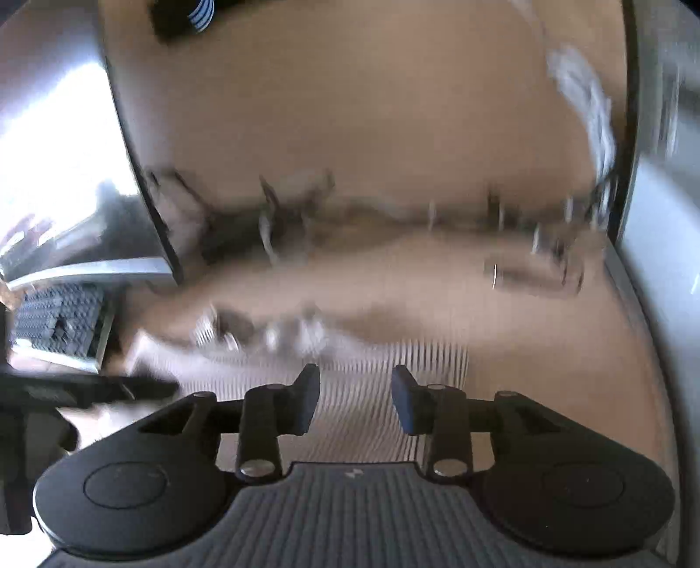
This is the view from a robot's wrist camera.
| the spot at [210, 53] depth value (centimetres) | 27.7 |
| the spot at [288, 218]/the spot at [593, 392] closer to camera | spot at [593, 392] |
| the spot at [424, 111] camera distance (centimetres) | 29.6 |
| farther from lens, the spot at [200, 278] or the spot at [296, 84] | spot at [200, 278] |
